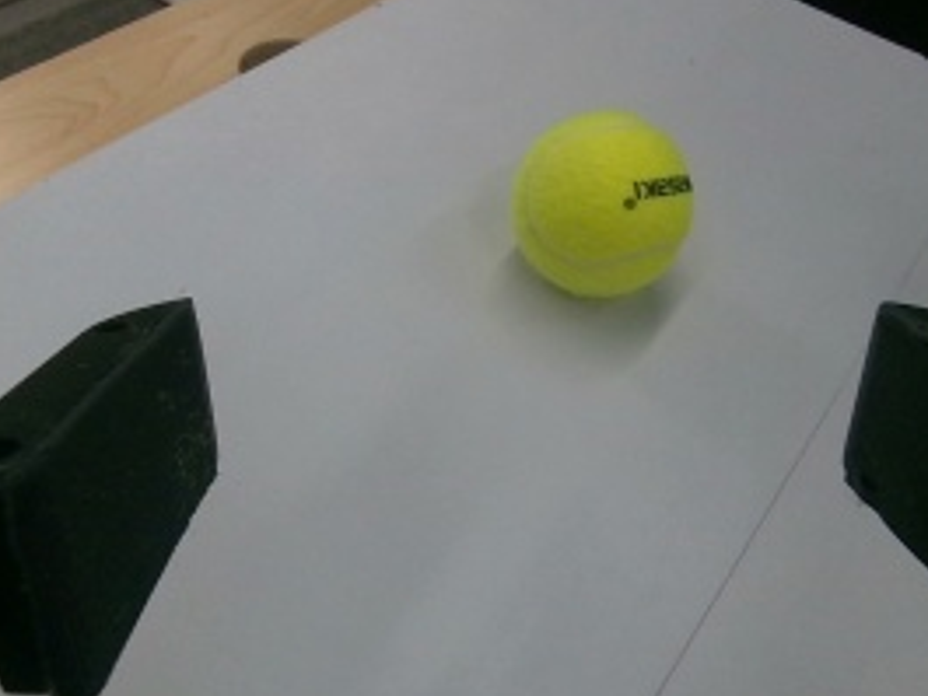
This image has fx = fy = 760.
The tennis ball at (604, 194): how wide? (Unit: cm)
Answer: Roughly 6.2 cm.
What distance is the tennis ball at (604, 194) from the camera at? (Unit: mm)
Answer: It's 252 mm away.
